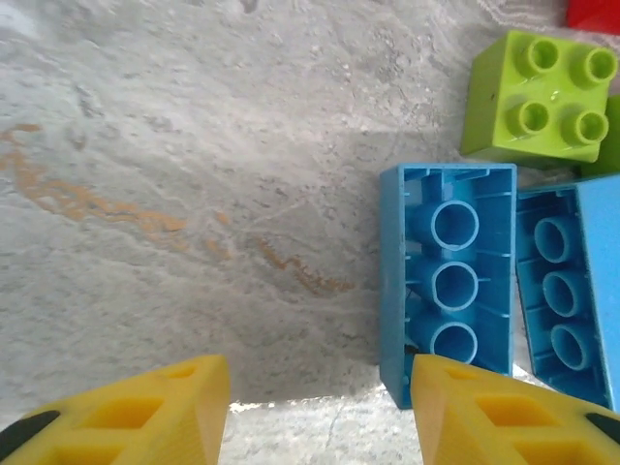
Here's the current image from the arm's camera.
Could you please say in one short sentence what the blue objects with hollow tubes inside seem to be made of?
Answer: They seem to be made of plastic.
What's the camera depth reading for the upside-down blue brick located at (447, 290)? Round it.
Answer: roughly 0.11 m
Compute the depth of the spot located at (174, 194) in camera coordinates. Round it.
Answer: roughly 0.11 m
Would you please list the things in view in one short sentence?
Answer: There are blue and green toy bricks, part of a red object, and two yellow gripper fingers over a grey, stone-patterned surface.
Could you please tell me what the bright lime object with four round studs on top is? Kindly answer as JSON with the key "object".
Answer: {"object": "toy building brick"}
